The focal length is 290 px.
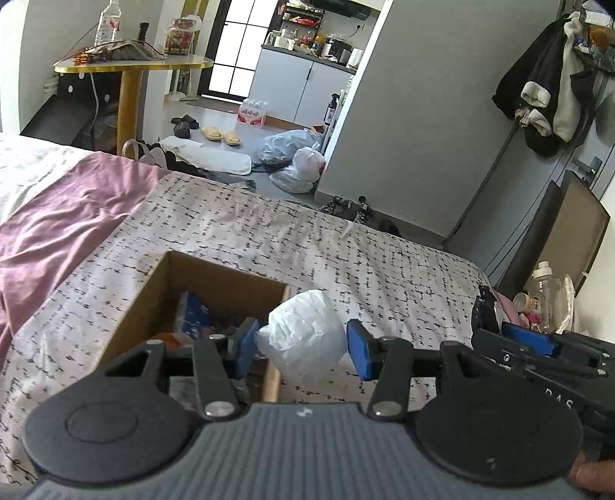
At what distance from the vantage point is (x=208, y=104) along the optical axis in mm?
2634

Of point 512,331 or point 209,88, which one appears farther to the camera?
point 209,88

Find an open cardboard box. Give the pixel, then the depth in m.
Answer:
(215, 281), 0.328 m

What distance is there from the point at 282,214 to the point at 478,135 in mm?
1369

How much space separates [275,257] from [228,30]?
123.76 inches

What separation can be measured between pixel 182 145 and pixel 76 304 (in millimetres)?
1711

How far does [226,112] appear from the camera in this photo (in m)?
2.56

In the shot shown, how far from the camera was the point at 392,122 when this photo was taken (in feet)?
4.40

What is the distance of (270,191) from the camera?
5.234ft

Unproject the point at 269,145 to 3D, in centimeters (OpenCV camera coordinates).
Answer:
(-21.3, -69.4, 168.9)

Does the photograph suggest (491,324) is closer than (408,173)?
Yes

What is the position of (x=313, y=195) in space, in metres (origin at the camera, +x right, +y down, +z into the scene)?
(0.056, -0.366, 1.672)

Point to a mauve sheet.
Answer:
[58, 215]

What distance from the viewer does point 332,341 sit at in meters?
0.14

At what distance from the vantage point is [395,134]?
1.38m

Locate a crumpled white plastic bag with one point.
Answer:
(302, 337)

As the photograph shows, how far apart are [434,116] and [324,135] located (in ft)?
2.36

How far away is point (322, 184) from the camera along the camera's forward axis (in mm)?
1621

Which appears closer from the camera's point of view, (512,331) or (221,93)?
(512,331)

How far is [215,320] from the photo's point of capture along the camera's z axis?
34.7 centimetres

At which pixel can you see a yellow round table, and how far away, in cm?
(131,65), 50.7 cm
